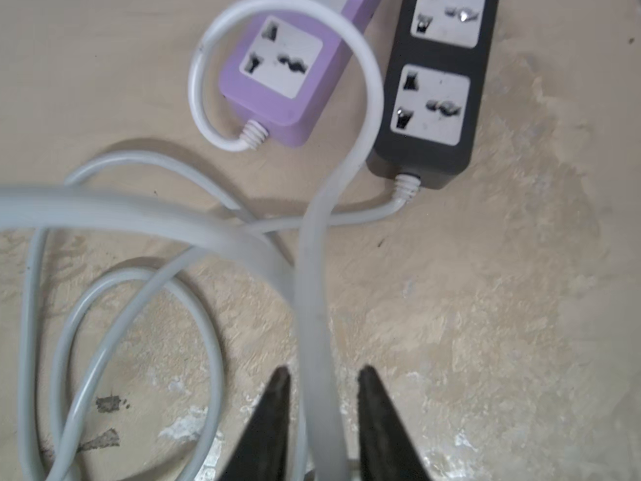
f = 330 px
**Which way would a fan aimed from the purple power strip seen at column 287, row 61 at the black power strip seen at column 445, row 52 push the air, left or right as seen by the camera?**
right

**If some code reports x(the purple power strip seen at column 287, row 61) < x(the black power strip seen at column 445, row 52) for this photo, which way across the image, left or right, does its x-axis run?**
right

